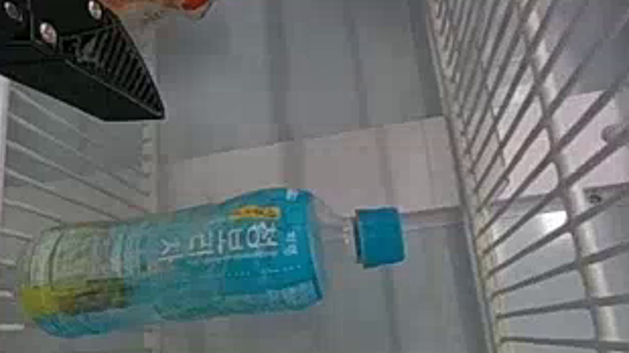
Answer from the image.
the bottle seen at column 220, row 260 long side: 0.200 meters
the bottle seen at column 220, row 260 z distance from camera: 0.219 meters
width (the ribbed blue cap): 0.023 meters
the bottle seen at column 220, row 260 width (real): 0.059 meters
